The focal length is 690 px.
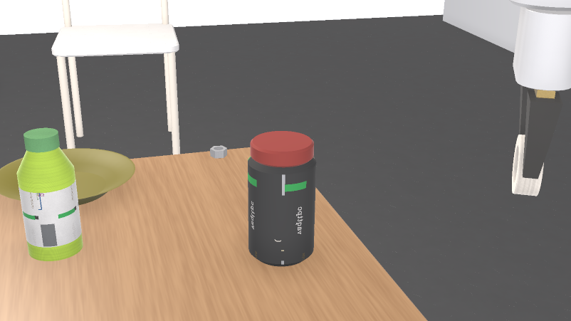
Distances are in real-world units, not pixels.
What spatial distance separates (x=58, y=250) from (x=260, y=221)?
194 mm

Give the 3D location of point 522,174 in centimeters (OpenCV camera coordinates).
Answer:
(19.2, 1.1, 56.1)

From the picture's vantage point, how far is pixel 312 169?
0.62 m

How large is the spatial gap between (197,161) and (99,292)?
0.31m

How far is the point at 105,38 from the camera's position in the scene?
2.55 metres

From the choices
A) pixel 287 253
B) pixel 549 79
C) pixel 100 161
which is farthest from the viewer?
pixel 100 161

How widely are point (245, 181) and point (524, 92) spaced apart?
361 mm

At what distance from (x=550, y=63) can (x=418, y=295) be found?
4.556 ft

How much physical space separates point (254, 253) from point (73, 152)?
330 mm

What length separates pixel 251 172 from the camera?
623 millimetres

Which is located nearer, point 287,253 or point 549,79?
point 549,79

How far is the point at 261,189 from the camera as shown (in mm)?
619

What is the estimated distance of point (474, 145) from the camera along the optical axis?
2862 mm

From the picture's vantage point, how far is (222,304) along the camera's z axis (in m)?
0.59

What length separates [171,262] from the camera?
2.141 ft

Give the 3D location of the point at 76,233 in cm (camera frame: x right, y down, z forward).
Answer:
(-20.0, 6.9, 66.2)

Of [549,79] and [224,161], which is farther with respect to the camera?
[224,161]

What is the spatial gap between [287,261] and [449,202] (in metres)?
1.80

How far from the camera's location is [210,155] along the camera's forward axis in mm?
907

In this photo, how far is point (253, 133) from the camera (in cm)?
296.9

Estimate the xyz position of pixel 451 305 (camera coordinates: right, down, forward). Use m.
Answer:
(0.427, 0.373, 1.773)

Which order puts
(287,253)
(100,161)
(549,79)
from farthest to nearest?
1. (100,161)
2. (287,253)
3. (549,79)
